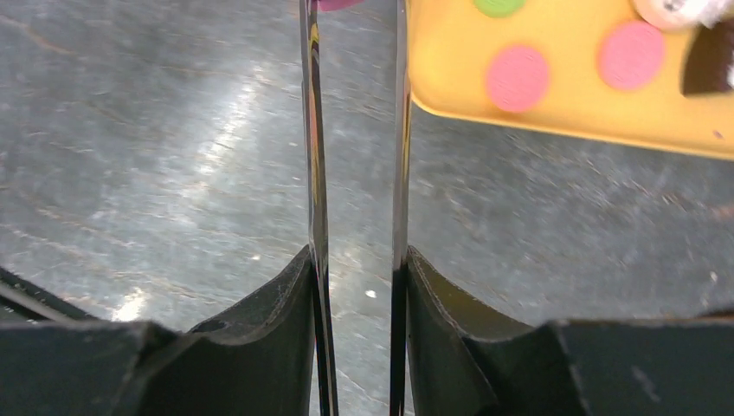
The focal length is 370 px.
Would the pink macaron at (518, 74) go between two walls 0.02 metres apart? No
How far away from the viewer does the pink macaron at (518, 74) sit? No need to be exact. About 26 centimetres
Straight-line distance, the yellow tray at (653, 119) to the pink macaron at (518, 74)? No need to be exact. About 11 centimetres
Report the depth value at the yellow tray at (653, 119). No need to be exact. About 27 centimetres
